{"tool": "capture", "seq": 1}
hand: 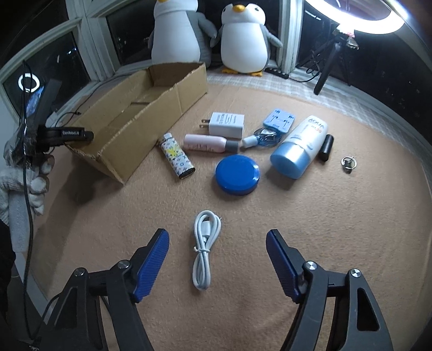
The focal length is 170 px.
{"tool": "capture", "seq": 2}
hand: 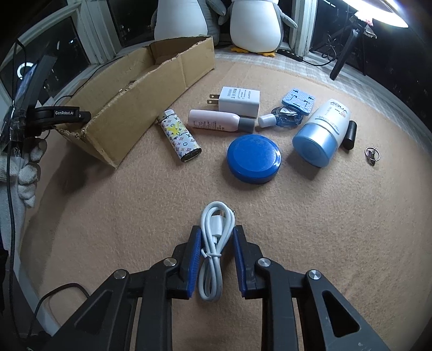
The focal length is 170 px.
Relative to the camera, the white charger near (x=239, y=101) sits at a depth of 16.8 centimeters.
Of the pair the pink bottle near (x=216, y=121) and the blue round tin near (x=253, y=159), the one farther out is the pink bottle.
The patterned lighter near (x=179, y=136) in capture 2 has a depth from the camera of 16.4 centimeters.
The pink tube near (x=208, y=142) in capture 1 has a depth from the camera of 20.5 centimeters.
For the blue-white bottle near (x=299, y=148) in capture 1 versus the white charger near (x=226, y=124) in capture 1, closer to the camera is the blue-white bottle.
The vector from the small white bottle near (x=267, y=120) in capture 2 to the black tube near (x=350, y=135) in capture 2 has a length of 11.2 centimeters.
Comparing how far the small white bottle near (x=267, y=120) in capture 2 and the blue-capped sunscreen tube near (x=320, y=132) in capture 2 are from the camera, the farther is the small white bottle.
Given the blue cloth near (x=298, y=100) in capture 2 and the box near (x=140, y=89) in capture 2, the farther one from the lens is the blue cloth.
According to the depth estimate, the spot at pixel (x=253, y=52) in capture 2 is 28.9 centimeters from the camera.
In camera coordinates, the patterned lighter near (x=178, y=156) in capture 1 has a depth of 20.5 centimeters.
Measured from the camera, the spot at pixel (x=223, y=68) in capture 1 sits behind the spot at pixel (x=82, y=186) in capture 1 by 18.3 centimeters.
